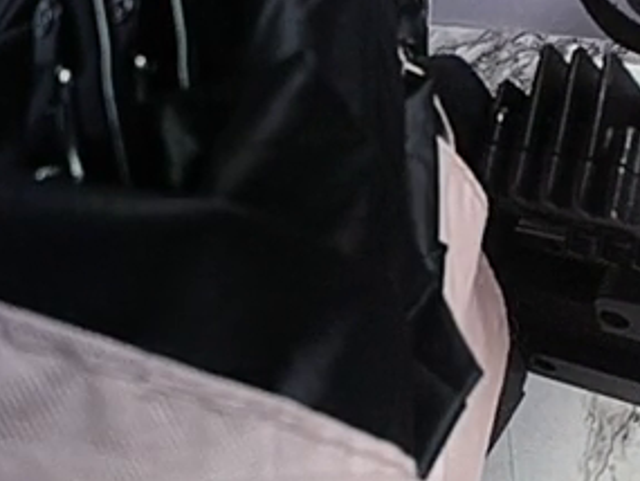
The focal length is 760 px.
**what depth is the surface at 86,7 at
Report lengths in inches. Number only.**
2.5

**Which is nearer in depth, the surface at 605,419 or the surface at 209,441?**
surface at 209,441

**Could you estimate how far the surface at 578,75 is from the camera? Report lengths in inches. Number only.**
4.3

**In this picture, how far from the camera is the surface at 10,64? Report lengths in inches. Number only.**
2.6

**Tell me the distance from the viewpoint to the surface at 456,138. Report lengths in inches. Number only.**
4.6

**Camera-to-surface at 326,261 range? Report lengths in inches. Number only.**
2.3

